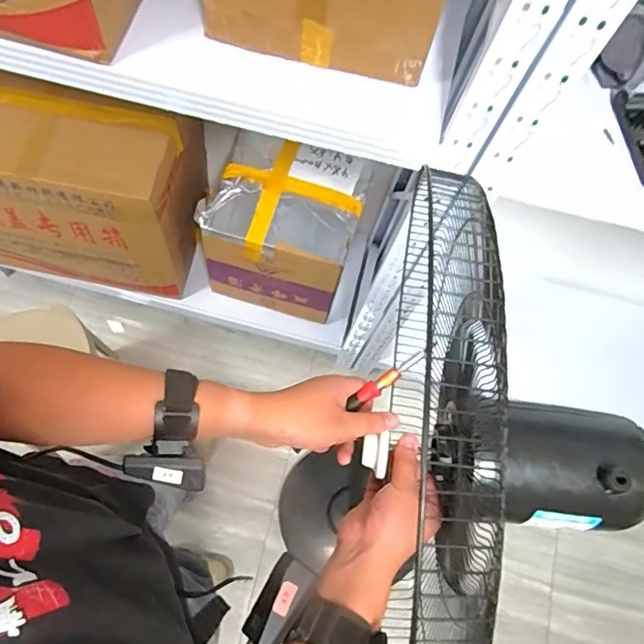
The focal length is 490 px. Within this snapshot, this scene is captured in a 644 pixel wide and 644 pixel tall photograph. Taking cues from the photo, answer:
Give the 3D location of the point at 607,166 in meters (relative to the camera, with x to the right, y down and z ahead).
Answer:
(0.394, -0.212, 0.775)

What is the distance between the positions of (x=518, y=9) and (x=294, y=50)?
0.31m

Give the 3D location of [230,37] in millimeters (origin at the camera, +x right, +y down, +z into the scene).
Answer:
(-140, -409, 758)

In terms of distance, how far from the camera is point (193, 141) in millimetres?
1284

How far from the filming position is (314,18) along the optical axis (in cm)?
70.4

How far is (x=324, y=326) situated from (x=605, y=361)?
100.8cm

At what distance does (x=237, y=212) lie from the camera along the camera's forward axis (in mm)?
1197

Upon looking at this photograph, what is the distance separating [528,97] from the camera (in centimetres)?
64.5

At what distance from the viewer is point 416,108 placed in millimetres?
785

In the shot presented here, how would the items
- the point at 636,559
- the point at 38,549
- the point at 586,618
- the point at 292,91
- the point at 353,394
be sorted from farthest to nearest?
the point at 636,559
the point at 586,618
the point at 292,91
the point at 353,394
the point at 38,549

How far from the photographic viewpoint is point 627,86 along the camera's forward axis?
780mm

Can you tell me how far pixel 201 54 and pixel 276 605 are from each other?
0.77 metres

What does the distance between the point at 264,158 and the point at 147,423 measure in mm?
971

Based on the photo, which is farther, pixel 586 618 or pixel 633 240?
pixel 633 240

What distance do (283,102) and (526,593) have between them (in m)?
1.35

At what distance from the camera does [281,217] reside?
46.04 inches

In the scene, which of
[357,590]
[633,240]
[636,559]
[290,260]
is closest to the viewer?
[357,590]

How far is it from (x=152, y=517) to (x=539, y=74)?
2.277 ft

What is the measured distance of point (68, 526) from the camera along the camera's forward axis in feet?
1.04

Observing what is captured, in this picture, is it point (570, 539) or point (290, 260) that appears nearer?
point (290, 260)

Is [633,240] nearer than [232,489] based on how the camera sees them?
No

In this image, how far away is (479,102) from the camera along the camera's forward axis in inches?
26.25

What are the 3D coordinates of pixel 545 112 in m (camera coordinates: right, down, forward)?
(0.261, -0.245, 0.660)
